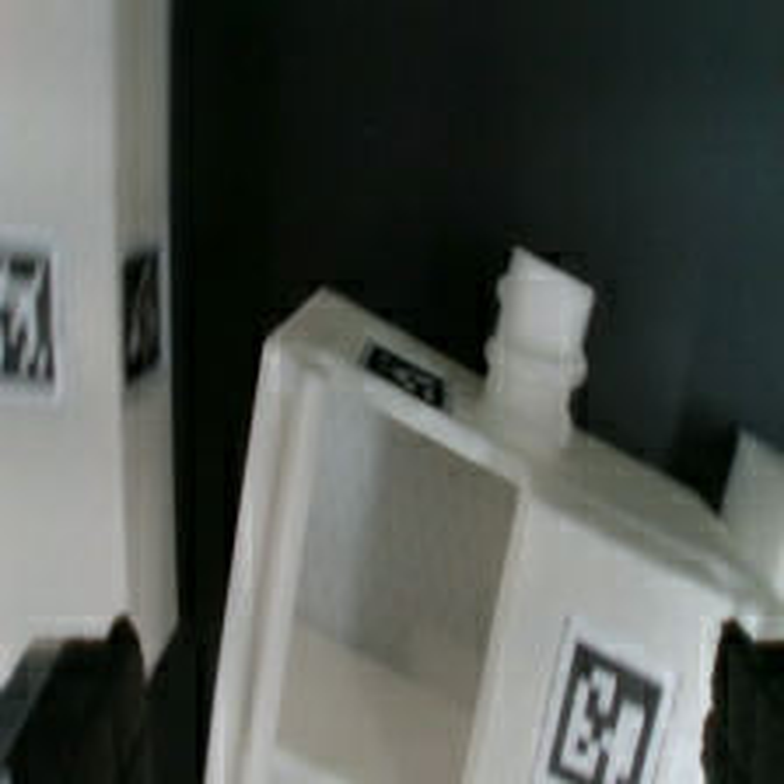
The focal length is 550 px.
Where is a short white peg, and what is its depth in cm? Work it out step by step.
Pixel: (537, 327)
Edges: (488, 341), (581, 358)
Apparent size = sqrt((581 - 488)^2 + (358 - 341)^2) = 95 px
Actual size ≈ 2.2 cm
Distance = focal length * actual size / apparent size = 550 * 2.2 / 95 = 12.7 cm
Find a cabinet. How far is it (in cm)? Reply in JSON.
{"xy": [334, 456], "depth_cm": 17.9}
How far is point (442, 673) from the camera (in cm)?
18.4
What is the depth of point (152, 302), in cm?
16.8
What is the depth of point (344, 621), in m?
0.184
